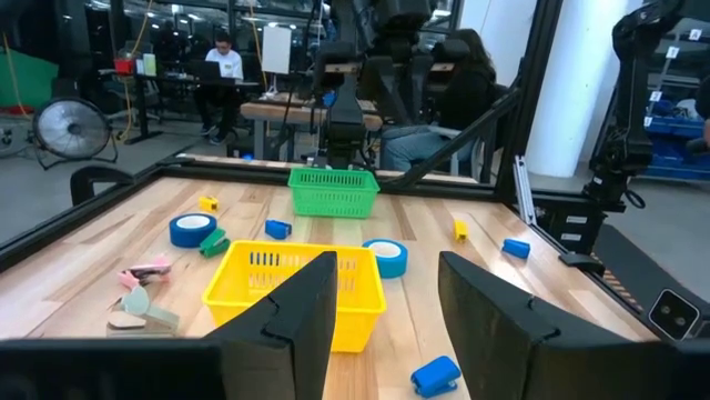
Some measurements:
The z-distance from the camera to pixel <635, 83> is 26.7 inches.
For pixel <425, 381> versus pixel <616, 349>, closer to the camera is pixel <616, 349>.
Seen from the camera, pixel <155, 323> lies at a depth of 12.5 inches.
As far as I can tell, pixel <158, 206> is 23.5 inches from the camera.
In the depth comparison of pixel <536, 145> and pixel <364, 185>, the closer one is pixel <364, 185>.
The real-world distance between pixel <536, 145> and pixel <155, 323> is approximately 149.5 inches.
Straight-line distance, pixel <364, 185> to pixel <158, 206>: 14.1 inches.
The distance of pixel <425, 381> from pixel <616, 349> is about 11.2 inches.
